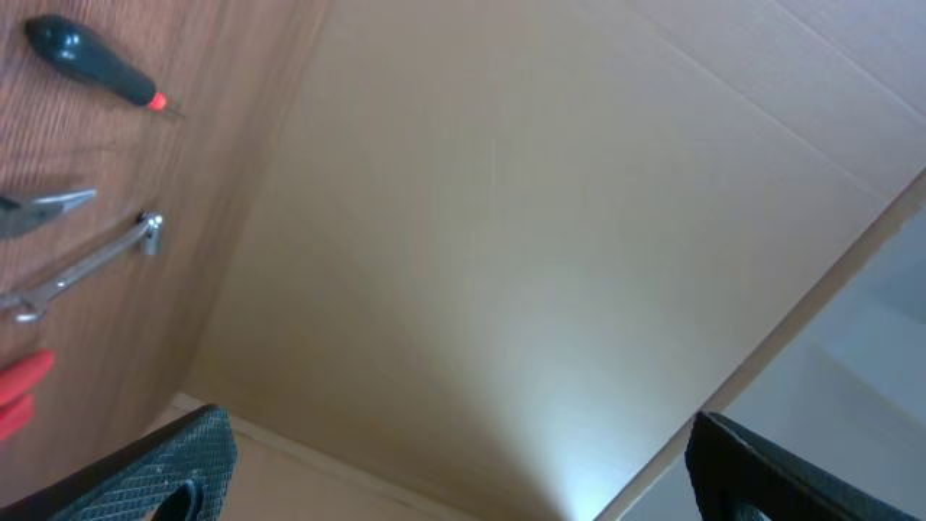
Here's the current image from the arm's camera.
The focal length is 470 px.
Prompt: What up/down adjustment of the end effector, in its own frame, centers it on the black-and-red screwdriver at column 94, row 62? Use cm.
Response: 6.5 cm up

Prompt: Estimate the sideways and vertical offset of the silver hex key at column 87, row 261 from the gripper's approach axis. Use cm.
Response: 23.4 cm to the left, then 5.1 cm down

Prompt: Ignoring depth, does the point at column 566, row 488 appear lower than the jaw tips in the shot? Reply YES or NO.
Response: YES

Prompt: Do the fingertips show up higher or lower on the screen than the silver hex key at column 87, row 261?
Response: lower

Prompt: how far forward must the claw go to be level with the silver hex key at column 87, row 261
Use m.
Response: about 0.191 m

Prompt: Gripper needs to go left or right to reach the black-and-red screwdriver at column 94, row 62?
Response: left

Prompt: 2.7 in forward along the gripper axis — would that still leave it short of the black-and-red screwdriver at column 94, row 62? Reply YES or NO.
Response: YES

